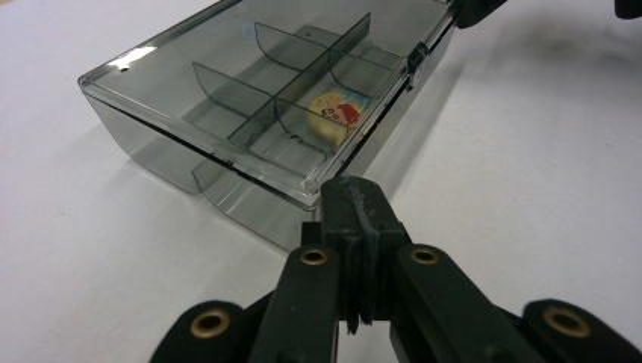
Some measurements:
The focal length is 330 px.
Distance (the lid at (338, 112), point (194, 31)): 9.3 centimetres
farthest of the small latch at (414, 59) and the lid at (338, 112): The lid
point (173, 114) camera range: 19.7 centimetres
distant one of point (135, 289), point (194, 31): Point (194, 31)
farther target (point (492, 62), point (173, 220)): Point (492, 62)
sensor-to-point (601, 260) distance: 15.2 centimetres
